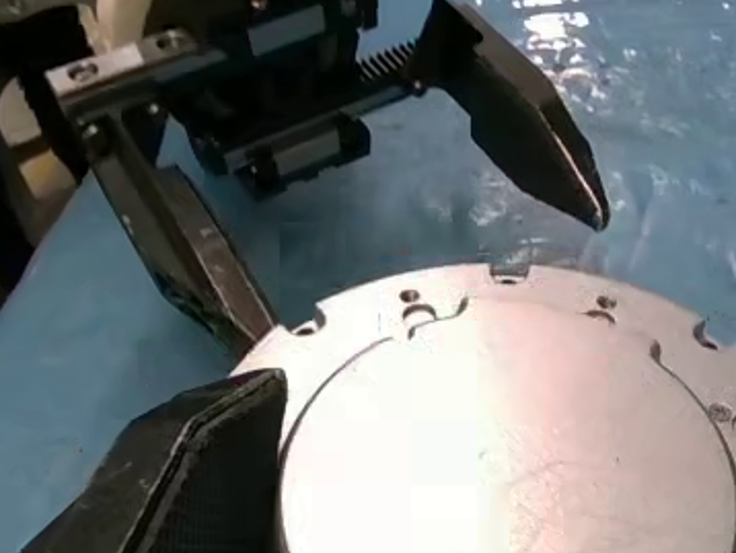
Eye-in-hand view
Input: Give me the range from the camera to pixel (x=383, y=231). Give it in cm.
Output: 23.7
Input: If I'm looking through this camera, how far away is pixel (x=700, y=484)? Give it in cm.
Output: 8.2
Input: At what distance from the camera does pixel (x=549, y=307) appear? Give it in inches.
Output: 4.2
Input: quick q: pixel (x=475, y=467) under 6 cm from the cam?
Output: No.
